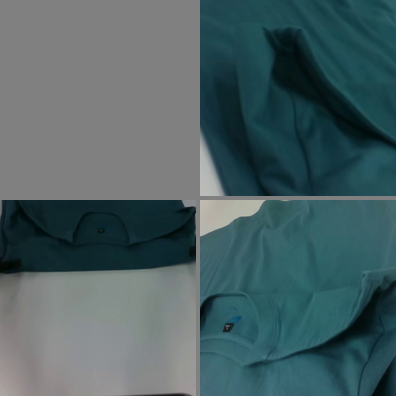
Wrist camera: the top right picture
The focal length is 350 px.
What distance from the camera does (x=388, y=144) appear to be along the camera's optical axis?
286 millimetres

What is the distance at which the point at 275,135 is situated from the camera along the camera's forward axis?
0.830 ft

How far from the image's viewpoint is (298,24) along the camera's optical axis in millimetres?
417

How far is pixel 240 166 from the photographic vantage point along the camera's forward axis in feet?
0.777

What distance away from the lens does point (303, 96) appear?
28.4 cm

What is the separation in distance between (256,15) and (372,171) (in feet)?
0.720

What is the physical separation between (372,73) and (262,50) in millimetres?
189

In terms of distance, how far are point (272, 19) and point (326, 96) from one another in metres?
0.160

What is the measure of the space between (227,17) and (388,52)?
19.9 cm

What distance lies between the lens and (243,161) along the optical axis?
24.0cm

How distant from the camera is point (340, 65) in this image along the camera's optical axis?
385 mm

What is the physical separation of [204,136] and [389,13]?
15.16 inches

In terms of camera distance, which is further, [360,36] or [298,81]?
[360,36]

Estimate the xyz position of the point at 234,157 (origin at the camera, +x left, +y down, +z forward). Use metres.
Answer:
(0.043, 0.040, 0.240)

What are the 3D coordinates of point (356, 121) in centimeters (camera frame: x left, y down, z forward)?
(-4.6, 1.8, 28.0)

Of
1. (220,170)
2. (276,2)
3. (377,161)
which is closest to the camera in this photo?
(220,170)

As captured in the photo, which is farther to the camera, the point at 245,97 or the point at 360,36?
the point at 360,36

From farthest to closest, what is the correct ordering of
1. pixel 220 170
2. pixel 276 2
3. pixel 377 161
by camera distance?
pixel 276 2
pixel 377 161
pixel 220 170

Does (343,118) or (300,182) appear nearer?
(300,182)

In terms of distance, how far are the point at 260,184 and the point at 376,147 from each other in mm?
98

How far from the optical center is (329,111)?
0.938 feet

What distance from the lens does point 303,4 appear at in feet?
1.504

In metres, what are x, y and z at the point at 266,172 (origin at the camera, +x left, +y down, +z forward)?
(0.020, 0.049, 0.233)
